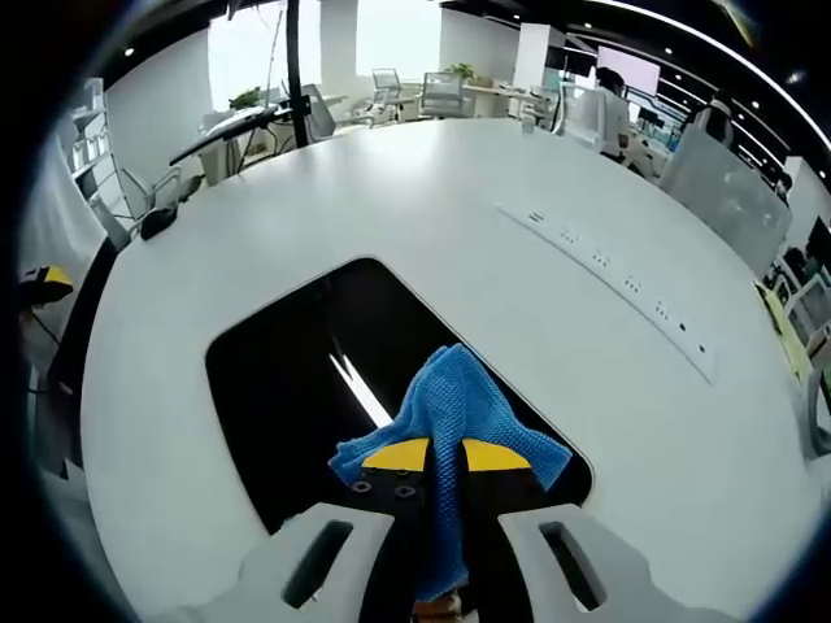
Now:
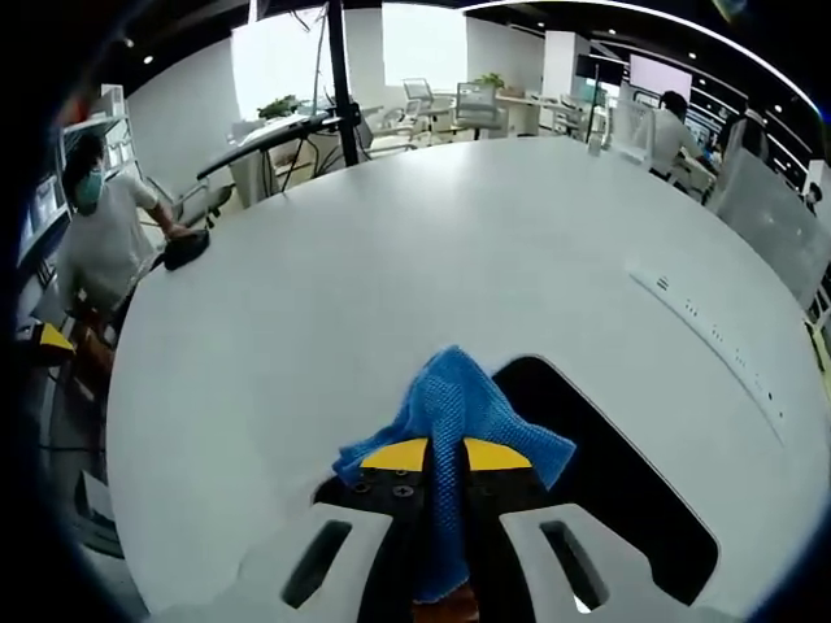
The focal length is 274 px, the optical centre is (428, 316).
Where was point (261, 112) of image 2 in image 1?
[232, 102]
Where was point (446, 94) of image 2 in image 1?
[414, 83]
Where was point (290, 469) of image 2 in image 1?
[203, 335]
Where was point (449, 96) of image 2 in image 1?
[417, 86]
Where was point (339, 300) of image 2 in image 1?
[258, 237]
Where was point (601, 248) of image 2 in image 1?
[480, 192]
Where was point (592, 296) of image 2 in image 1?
[450, 222]
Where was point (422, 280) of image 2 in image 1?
[315, 219]
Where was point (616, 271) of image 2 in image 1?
[486, 207]
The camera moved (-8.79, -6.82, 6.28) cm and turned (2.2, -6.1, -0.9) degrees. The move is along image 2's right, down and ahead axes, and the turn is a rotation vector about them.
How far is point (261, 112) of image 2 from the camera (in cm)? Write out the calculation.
Match in image 1: (232, 102)
Lens distortion: too large to triangulate
Depth by eye ≈ 156.4 cm
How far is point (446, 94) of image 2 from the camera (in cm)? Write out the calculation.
Match in image 1: (414, 83)
Lens distortion: too large to triangulate
Depth by eye ≈ 280.5 cm
